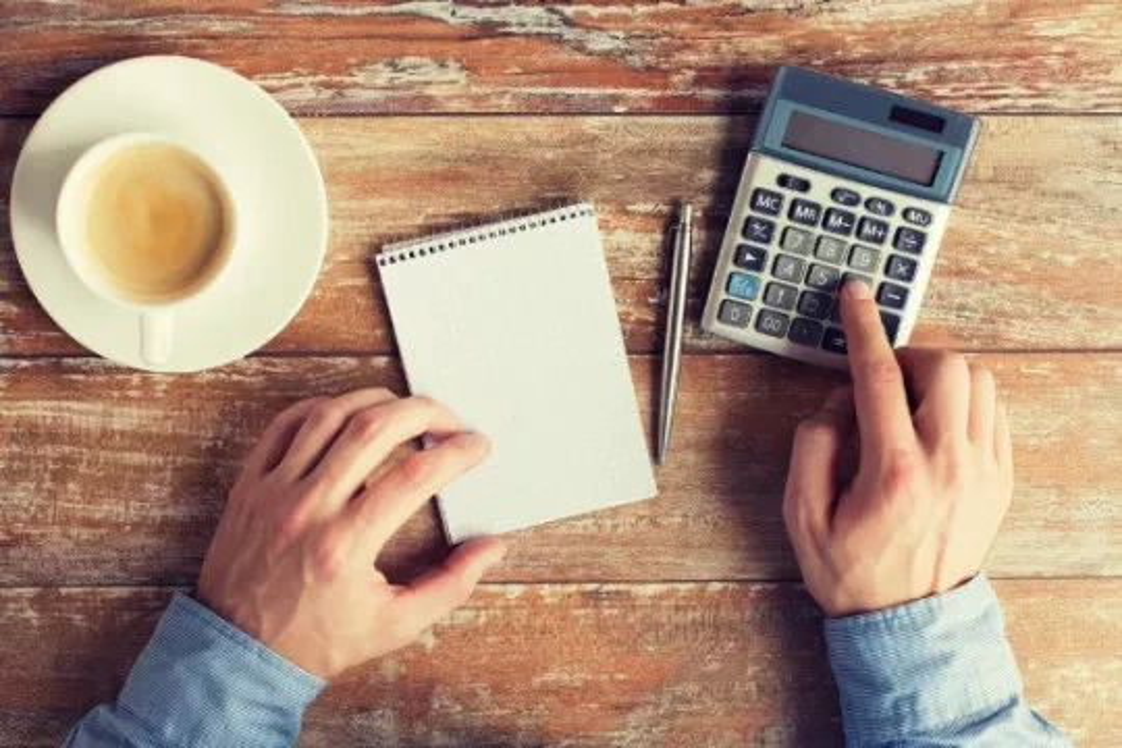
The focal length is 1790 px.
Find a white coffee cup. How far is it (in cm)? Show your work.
Position in the image: (88, 264)
Edge pixels: (92, 148), (169, 356)
Apparent span = sqrt((169 - 92)^2 + (356 - 148)^2) = 222 px
Actual span ≈ 10.6 cm
Depth = focal length * actual span / apparent span = 1790 * 10.6 / 222 = 85.5 cm
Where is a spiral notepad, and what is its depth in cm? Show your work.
Position in the image: (524, 366)
Edge pixels: (478, 229), (570, 512)
Apparent span = sqrt((570 - 478)^2 + (512 - 229)^2) = 298 px
Actual span ≈ 15.3 cm
Depth = focal length * actual span / apparent span = 1790 * 15.3 / 298 = 91.9 cm
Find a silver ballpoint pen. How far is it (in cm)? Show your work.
Position in the image: (674, 327)
Edge pixels: (659, 464), (686, 206)
Apparent span = sqrt((686 - 659)^2 + (464 - 206)^2) = 259 px
Actual span ≈ 13.2 cm
Depth = focal length * actual span / apparent span = 1790 * 13.2 / 259 = 91.2 cm
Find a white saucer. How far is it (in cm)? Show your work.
Position in the image: (248, 173)
Edge pixels: (52, 107), (306, 298)
Apparent span = sqrt((306 - 52)^2 + (298 - 107)^2) = 318 px
Actual span ≈ 15.6 cm
Depth = focal length * actual span / apparent span = 1790 * 15.6 / 318 = 87.8 cm
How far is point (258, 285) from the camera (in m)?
0.888
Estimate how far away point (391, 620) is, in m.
0.893
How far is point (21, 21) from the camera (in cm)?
89.8
